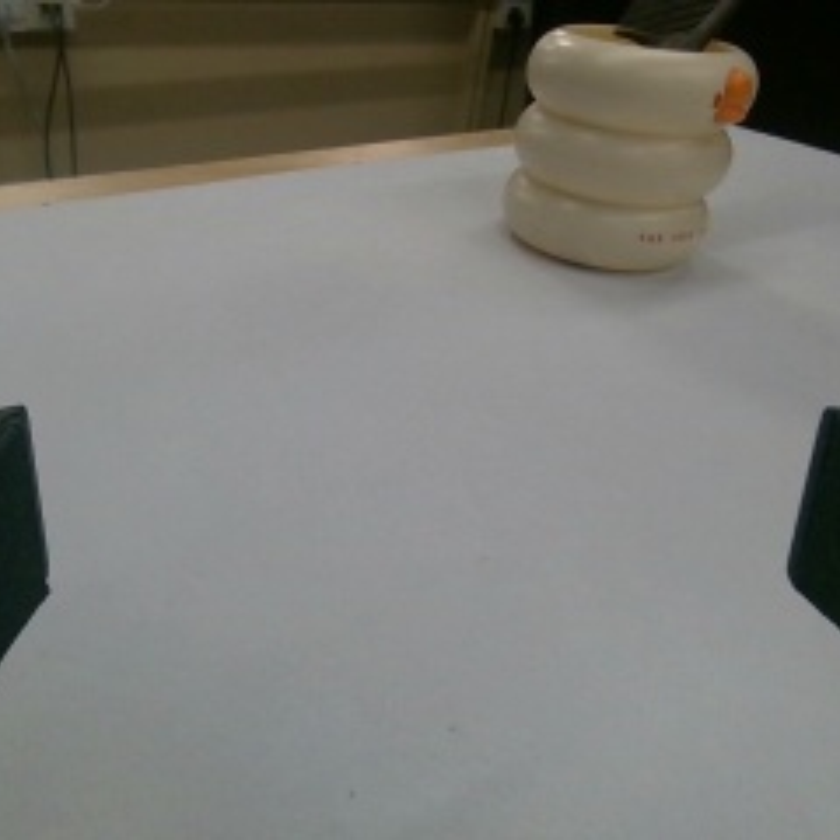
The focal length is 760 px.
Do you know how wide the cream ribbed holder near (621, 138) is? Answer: Best guess: 9.8 cm.
